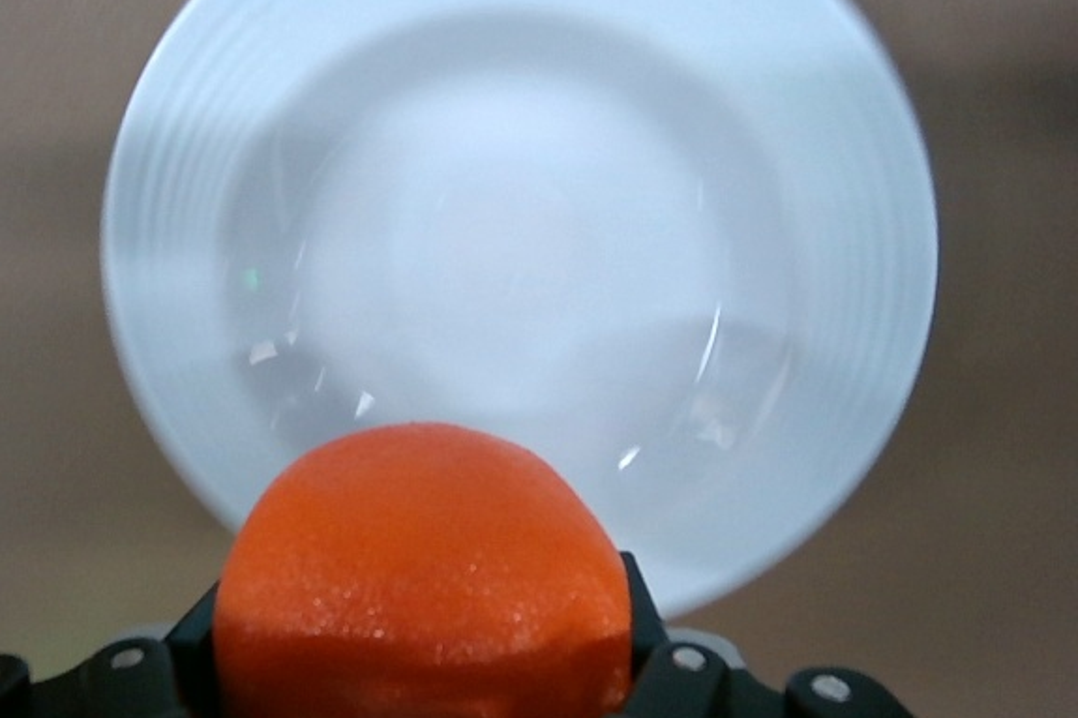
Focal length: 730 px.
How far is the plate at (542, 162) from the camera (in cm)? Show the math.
Actual size ≈ 20.9 cm
Opposite edges: (121, 135), (931, 297)
Size in the image = √((931 - 121)² + (297 - 135)²) = 826 px
Depth = focal length × actual size / size in the image = 730 × 20.9 / 826 = 18.5 cm
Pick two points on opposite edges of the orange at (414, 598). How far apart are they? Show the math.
Actual size ≈ 6.7 cm
Opposite edges: (218, 598), (627, 598)
Size in the image = 627 - 218 = 409 px
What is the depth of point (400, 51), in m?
0.177
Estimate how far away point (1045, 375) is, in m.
0.214
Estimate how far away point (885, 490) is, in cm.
23.4
